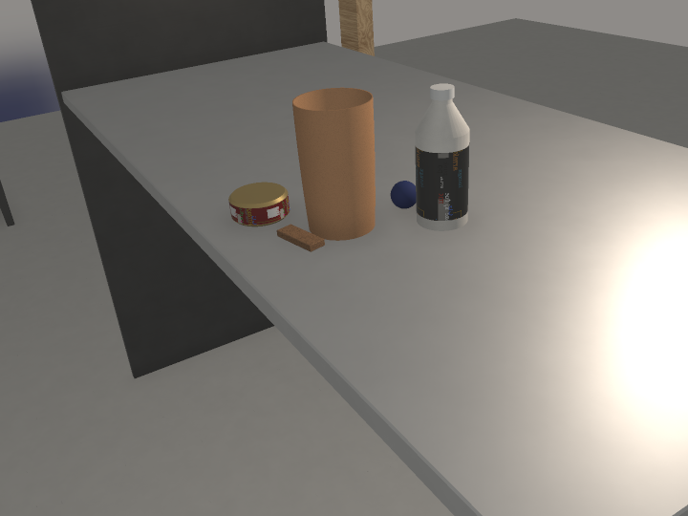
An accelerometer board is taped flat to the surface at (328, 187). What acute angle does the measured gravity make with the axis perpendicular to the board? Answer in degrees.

88 deg

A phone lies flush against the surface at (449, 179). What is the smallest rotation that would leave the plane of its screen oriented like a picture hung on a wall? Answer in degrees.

0 deg

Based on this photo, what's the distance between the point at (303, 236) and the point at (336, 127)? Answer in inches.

6.1 inches

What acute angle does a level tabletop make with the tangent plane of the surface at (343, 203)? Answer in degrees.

88 deg

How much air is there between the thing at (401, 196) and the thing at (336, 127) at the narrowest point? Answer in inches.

1.3 inches

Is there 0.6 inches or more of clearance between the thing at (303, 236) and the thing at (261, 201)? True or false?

true

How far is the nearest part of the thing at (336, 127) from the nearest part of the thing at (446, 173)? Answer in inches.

2.1 inches

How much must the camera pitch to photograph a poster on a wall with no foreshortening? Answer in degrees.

29 deg

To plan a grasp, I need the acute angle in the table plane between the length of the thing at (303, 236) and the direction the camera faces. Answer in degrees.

41 deg

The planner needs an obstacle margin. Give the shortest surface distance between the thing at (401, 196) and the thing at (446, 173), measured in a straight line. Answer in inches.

0.5 inches

